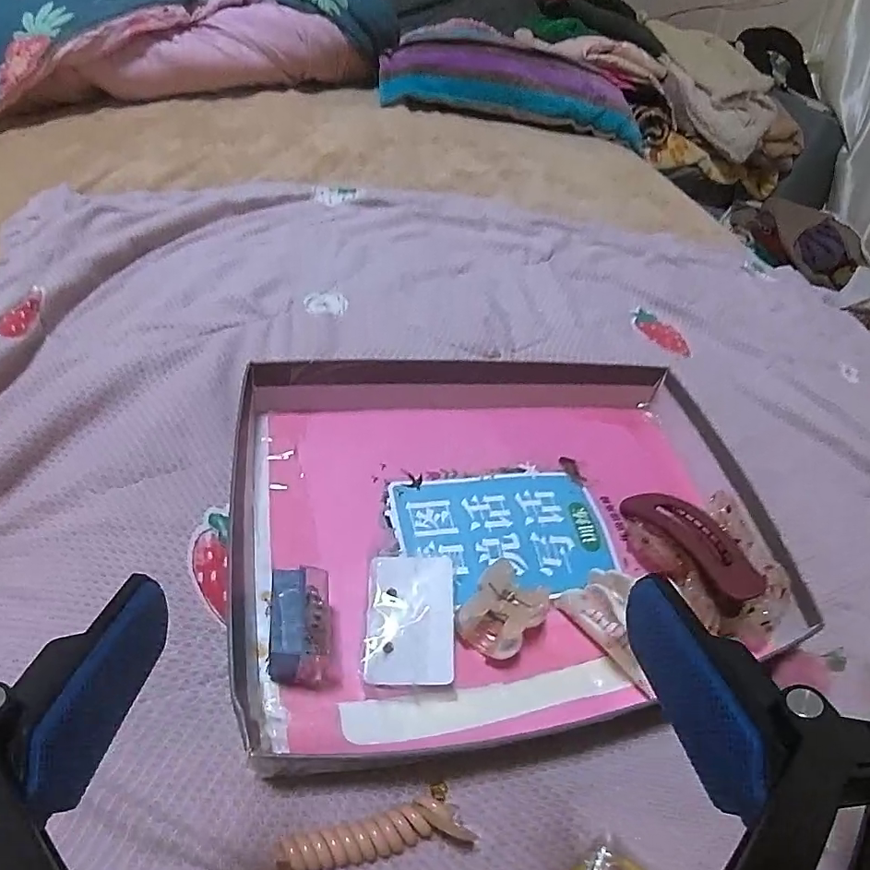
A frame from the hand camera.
Which one is more in the foreground, the blue clip located at x=298, y=624 or the dark red hair clip located at x=690, y=545? Answer in a sentence.
The blue clip is nearer the lens.
Jaw opening for the earring card located at x=411, y=624? No need to be exact. Tell me briefly.
Somewhere near 0.04 m.
Tell me the distance from the viewpoint to the beige bow clip located at x=501, y=619. No need to be exact. Answer in a sentence.
I'd estimate 0.25 m.
What is the distance between the camera and the earring card located at x=411, y=624? No need to be exact. Tell me briefly.
Estimated at 0.25 m.
